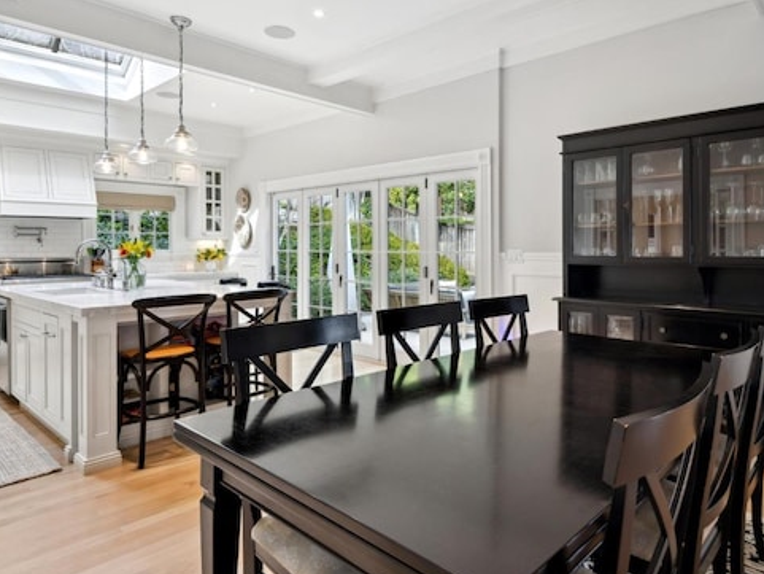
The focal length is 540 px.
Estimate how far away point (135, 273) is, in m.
4.35
